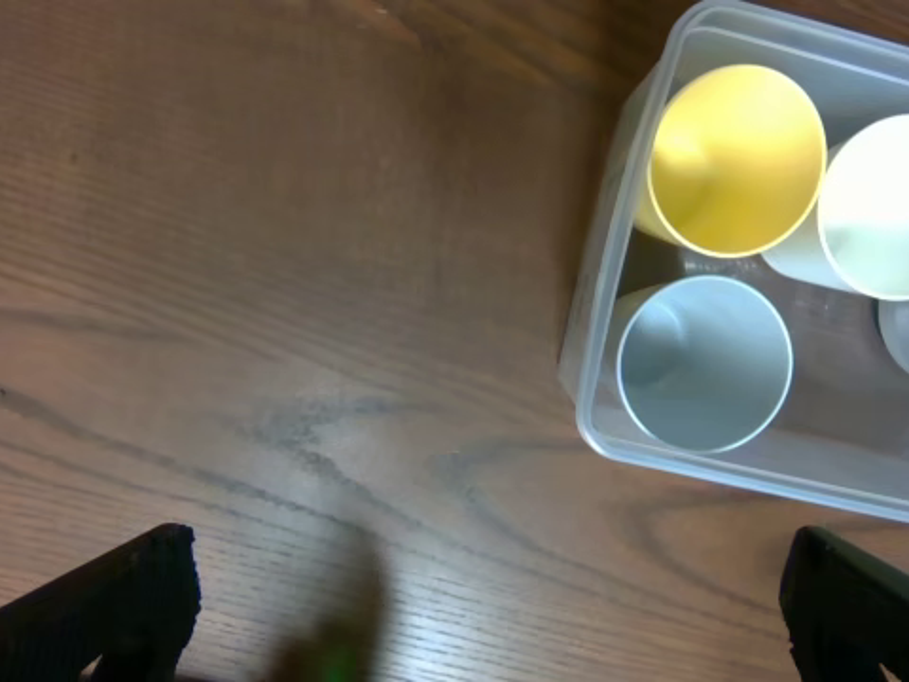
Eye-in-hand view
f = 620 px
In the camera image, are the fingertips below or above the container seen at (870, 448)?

Below

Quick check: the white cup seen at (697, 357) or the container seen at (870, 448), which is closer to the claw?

The white cup

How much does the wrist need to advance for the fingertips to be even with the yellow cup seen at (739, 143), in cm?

23 centimetres

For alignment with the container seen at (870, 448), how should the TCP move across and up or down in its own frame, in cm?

Right by 23 centimetres; down by 15 centimetres

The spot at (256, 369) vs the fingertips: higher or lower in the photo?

Higher

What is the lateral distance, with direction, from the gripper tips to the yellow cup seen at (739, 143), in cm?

Right by 12 centimetres

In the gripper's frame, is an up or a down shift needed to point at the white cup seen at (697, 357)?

Down

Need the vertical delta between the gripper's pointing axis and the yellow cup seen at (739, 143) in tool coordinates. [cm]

Up by 3 centimetres

